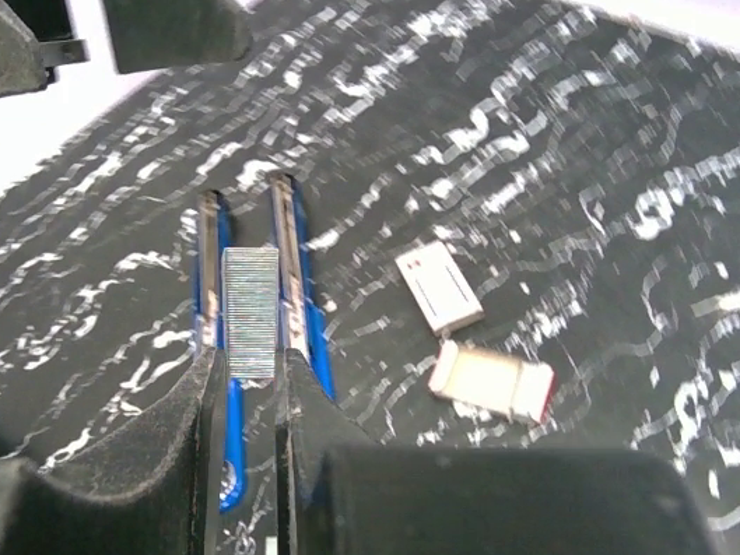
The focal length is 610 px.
deeper of the spot at pixel 494,355 and the spot at pixel 55,139:
spot at pixel 55,139
the spot at pixel 259,463 camera distance (mm):
425
the spot at pixel 20,11 z distance from camera (mm):
218
less depth (the spot at pixel 171,95 vs the spot at pixel 70,44):
spot at pixel 70,44
depth at the spot at pixel 162,320 (mm):
514
distance from the spot at pixel 162,320 to the spot at pixel 171,95 (mm):
327
